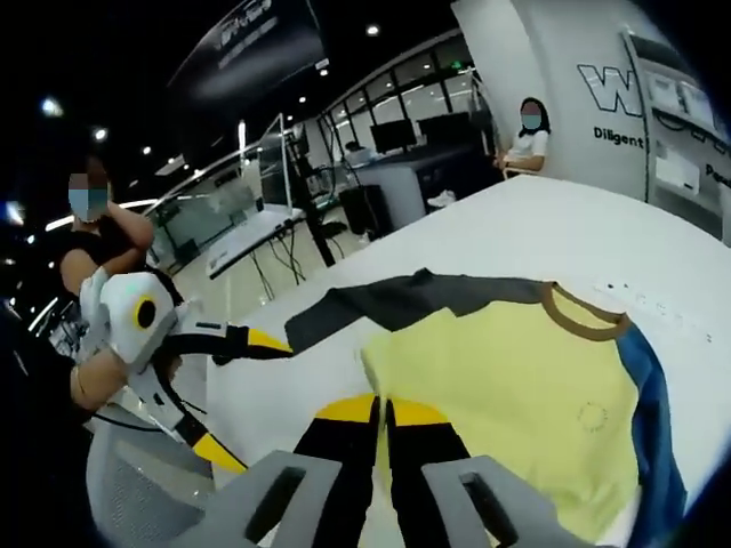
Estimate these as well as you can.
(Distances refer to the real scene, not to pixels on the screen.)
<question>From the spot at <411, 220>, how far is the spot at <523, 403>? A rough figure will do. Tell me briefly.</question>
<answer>The distance is about 2179 mm.</answer>
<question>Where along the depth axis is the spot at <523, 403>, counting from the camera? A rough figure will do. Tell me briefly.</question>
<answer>179 mm, roughly.</answer>
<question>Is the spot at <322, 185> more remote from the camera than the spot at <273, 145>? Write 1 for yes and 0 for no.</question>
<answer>1</answer>
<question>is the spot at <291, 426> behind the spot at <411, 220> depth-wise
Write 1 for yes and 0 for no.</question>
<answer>0</answer>
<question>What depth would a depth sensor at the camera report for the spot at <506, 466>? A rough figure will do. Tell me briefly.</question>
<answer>It's 137 mm away.</answer>
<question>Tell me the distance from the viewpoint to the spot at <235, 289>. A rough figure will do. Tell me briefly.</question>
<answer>Roughly 2575 mm from the viewpoint.</answer>
